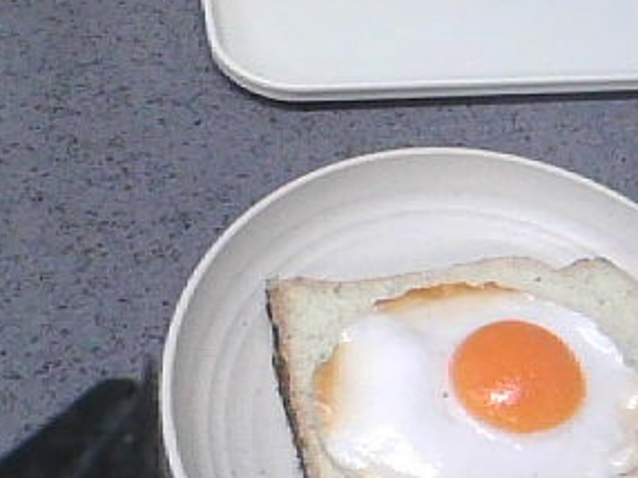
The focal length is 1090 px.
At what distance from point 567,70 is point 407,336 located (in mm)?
186

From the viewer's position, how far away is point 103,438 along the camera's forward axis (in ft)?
0.317

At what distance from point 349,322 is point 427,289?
3.0cm

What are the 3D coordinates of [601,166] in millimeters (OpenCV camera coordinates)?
(116, -30, 439)

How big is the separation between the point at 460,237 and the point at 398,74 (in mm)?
93

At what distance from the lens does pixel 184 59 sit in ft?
1.471

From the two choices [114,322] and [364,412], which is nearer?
[364,412]

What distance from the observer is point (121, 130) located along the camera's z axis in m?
0.419

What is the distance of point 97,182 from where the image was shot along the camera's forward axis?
0.402m

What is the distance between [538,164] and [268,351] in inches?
4.79

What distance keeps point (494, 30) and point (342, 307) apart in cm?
19.0

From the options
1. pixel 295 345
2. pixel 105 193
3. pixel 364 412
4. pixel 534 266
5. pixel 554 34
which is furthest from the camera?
pixel 554 34

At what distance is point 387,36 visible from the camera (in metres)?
0.471

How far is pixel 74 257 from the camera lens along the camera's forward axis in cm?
37.9

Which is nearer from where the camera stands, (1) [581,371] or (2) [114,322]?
(1) [581,371]

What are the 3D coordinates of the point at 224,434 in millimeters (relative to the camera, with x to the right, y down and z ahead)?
(-28, 58, 334)

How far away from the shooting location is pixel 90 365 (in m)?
0.354

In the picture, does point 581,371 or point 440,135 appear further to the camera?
point 440,135

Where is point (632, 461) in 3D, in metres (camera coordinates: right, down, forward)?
(0.095, 0.067, 0.328)

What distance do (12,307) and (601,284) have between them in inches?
7.65

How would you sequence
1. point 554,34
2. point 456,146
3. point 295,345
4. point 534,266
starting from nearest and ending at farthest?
point 295,345 → point 534,266 → point 456,146 → point 554,34

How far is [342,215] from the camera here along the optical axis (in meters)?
0.389

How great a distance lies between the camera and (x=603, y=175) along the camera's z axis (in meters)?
0.436
